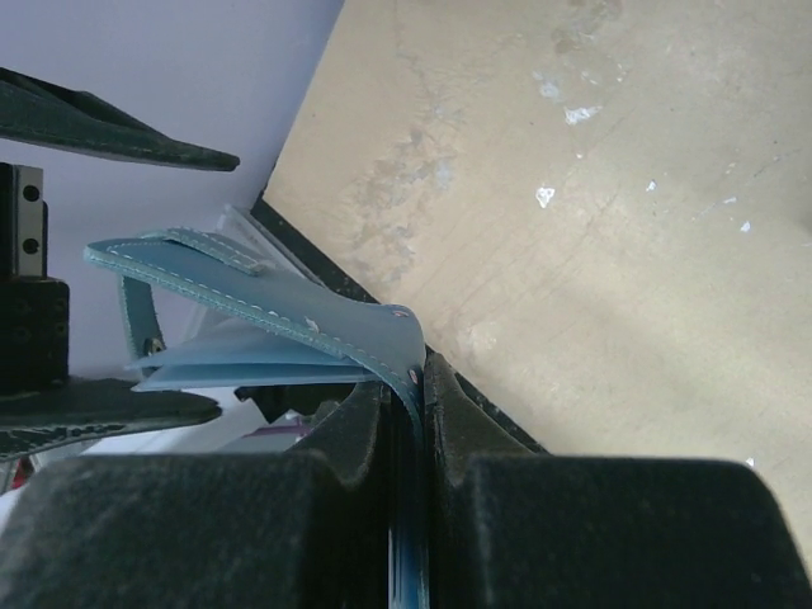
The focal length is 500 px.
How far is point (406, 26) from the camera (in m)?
0.515
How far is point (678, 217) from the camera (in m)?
0.371
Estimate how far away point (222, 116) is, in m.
0.584
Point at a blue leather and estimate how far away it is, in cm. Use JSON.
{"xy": [345, 335], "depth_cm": 11.9}
